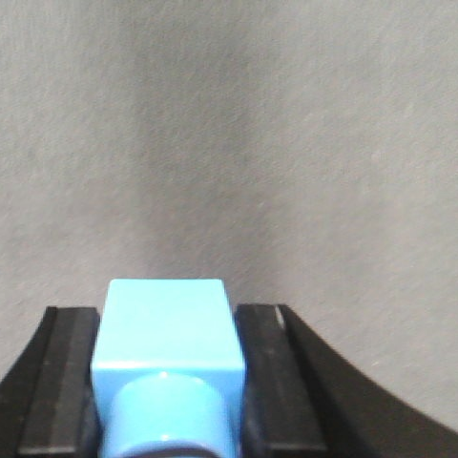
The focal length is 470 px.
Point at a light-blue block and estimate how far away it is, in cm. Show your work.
Position in the image: (168, 367)
Edges: (92, 368), (244, 368)
Apparent span = 244 − 92 = 152 px
Real span ≈ 2.8 cm
Depth = focal length × real span ÷ apparent span = 470 × 2.8 ÷ 152 = 8.7 cm
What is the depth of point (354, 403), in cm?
7.5
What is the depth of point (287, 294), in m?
0.225
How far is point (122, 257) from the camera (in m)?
0.226
